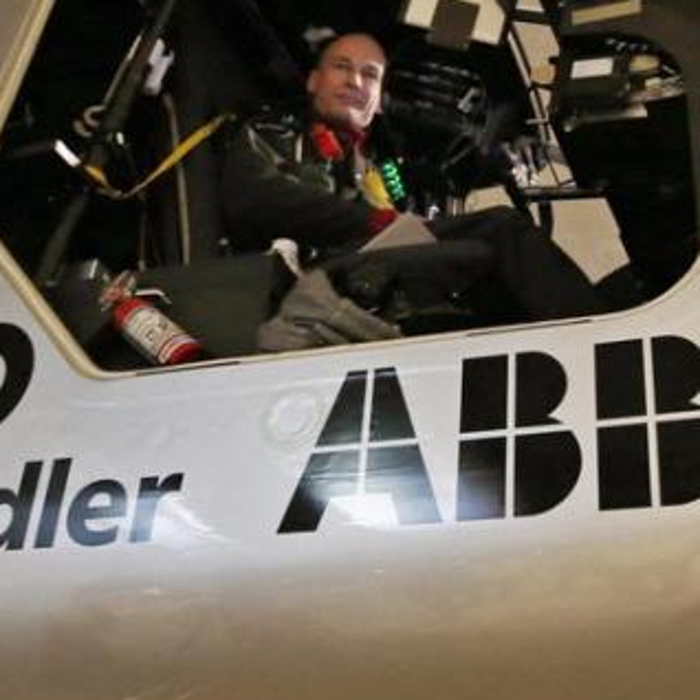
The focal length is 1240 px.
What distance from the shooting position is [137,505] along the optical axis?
1382 millimetres

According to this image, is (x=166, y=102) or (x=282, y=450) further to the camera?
(x=166, y=102)

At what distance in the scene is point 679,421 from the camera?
121 centimetres

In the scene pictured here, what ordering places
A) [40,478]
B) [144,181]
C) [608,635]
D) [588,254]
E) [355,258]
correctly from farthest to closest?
[588,254], [144,181], [355,258], [40,478], [608,635]

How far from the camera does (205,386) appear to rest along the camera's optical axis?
4.78 ft

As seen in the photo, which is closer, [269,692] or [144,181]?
[269,692]

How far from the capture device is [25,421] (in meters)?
1.50

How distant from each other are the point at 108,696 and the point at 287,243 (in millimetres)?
734

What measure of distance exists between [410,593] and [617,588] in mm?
210

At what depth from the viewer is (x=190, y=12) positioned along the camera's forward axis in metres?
2.38

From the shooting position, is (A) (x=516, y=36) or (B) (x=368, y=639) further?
(A) (x=516, y=36)

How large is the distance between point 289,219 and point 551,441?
2.93 ft

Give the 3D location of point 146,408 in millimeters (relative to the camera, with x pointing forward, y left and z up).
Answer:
(1453, 233, -67)

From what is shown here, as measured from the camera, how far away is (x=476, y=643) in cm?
123

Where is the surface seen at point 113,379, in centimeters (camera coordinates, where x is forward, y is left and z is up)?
(150, 28, -4)

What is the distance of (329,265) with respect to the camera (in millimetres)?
1738

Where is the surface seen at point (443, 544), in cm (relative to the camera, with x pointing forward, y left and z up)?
(124, -9, -20)

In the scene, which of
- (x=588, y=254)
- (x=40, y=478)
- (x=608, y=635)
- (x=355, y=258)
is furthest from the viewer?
(x=588, y=254)

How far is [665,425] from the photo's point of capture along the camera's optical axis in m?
1.21

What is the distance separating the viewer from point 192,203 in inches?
84.2

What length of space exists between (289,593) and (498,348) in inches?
13.5

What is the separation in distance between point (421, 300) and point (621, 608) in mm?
649

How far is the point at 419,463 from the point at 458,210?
4.99ft
